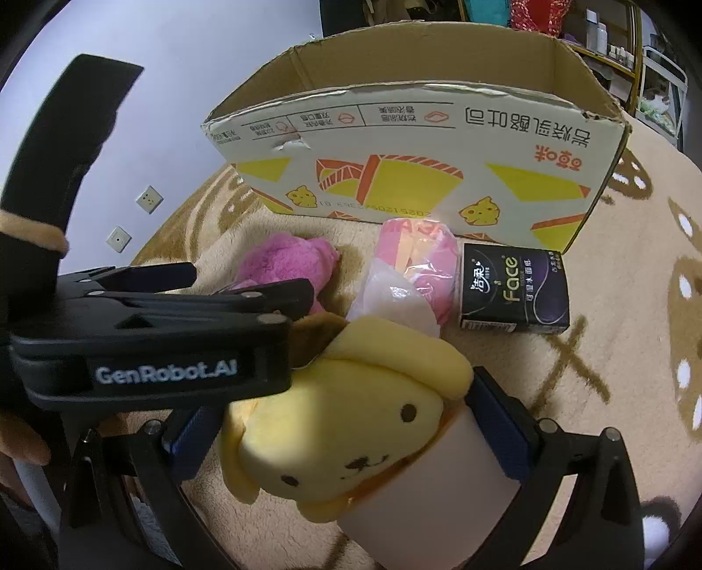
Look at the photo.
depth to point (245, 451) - 0.077 metres
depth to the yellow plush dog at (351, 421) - 0.076 metres
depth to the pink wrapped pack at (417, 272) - 0.145 metres
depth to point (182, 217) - 0.309 metres
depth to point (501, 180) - 0.112 metres
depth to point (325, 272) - 0.159 metres
